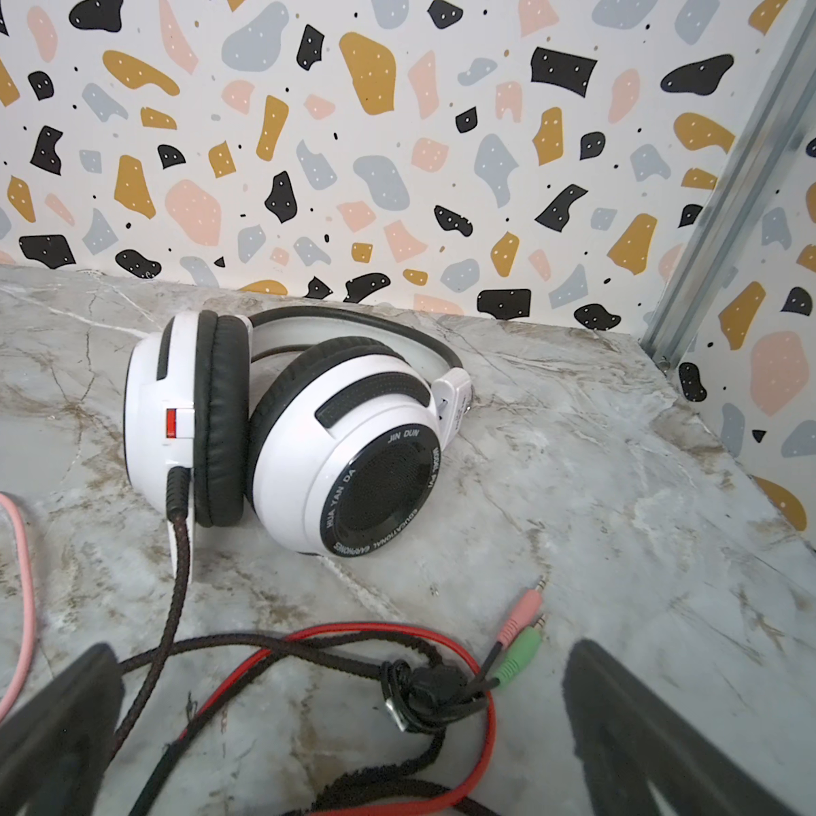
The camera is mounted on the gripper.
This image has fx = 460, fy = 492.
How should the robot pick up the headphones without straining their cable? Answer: Grip them by the headband or an ear cup rather than pulling on the cable.
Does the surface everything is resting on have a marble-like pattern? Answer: Yes, it has a grey and white marble-like pattern with brownish veins.
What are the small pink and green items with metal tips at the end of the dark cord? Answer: Audio jack plugs
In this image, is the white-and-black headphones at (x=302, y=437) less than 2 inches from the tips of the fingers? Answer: no
